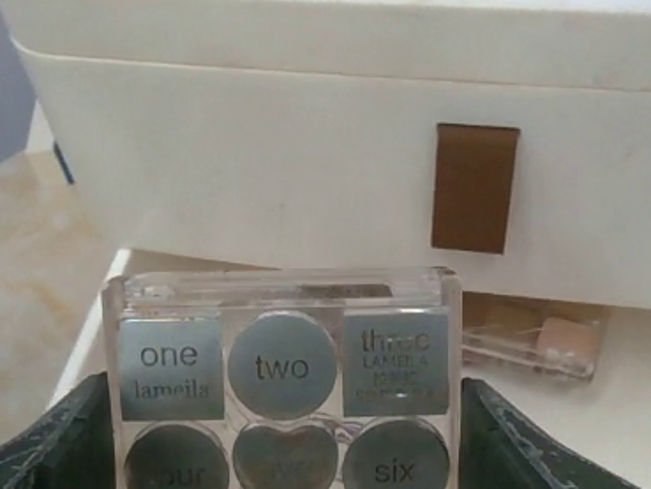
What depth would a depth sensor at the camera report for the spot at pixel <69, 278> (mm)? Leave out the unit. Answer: 467
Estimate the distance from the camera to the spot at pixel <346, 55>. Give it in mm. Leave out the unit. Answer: 185
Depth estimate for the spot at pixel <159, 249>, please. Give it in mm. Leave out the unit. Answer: 258
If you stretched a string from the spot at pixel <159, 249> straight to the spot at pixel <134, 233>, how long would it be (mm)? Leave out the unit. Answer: 10
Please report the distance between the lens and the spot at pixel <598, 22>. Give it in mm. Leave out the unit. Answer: 165
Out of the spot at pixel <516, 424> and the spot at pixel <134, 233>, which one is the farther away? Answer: spot at pixel <134, 233>
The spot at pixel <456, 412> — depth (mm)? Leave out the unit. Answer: 136
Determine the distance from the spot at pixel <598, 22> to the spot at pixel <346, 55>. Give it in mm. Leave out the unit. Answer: 57
